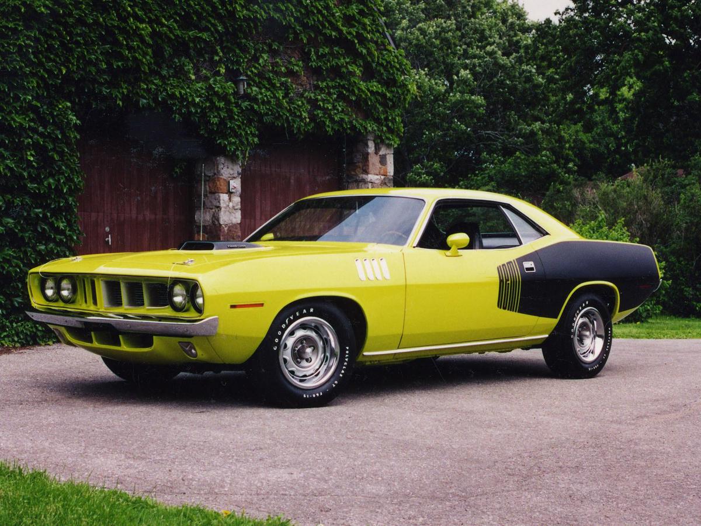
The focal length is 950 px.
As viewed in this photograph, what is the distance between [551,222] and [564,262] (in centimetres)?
45

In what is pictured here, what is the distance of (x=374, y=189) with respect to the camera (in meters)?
7.69

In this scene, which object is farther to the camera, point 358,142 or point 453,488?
point 358,142

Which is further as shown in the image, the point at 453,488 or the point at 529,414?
the point at 529,414

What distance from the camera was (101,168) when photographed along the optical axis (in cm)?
1208

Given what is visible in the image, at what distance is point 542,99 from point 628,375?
27.2 metres

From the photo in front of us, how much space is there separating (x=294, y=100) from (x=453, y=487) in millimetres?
9708

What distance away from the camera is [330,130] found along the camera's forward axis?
45.6ft

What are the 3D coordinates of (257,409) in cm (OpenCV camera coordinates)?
(-62, 97, 631)

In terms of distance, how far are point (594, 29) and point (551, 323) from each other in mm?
22956

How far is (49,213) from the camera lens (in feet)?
35.0

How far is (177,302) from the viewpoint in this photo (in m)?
6.00

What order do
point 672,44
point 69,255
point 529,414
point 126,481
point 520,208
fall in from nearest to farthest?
point 126,481
point 529,414
point 520,208
point 69,255
point 672,44

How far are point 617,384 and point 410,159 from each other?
2880cm

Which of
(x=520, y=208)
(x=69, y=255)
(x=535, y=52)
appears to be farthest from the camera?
(x=535, y=52)

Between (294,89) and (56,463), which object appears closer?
(56,463)

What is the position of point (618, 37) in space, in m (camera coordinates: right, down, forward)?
(8.12, -6.83, 28.88)

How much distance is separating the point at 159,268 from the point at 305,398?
1.29m

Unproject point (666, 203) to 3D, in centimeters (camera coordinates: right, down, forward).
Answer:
(733, -139, 2211)

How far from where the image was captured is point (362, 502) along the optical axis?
13.4 feet

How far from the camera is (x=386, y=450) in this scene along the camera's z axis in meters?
5.15

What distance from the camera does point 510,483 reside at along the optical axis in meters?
4.52

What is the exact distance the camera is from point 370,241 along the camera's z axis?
7.14 m
